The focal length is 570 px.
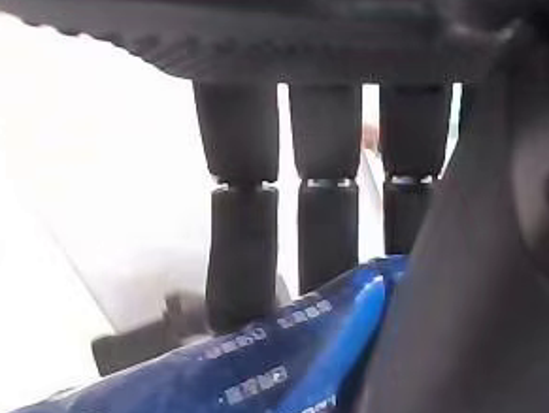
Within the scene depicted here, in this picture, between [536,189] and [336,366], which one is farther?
[336,366]

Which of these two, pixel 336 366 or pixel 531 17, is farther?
pixel 336 366

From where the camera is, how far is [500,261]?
0.188 feet

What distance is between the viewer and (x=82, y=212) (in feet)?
1.92

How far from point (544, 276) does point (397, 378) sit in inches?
1.27

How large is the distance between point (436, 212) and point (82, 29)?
4.3 cm

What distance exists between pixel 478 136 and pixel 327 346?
60 mm

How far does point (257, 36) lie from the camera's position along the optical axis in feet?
0.22

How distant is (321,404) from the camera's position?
0.11 meters

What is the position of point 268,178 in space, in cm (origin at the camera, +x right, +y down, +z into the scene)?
(-0.1, -0.7, 14.1)

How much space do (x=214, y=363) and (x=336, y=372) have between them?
0.074ft

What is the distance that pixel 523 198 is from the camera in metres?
0.05

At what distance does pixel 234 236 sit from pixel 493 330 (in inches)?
3.33

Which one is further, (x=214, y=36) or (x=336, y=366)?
(x=336, y=366)

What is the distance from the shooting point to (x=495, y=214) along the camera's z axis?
57 millimetres

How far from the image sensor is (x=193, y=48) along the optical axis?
0.255 ft

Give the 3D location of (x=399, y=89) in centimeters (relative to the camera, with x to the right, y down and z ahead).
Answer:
(2.5, -2.4, 11.5)

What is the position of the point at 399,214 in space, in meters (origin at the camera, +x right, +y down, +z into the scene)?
(0.029, 0.002, 0.128)

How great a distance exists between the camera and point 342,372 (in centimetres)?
10.7

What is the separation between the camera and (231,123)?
13.2 cm

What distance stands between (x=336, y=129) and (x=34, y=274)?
0.48 m
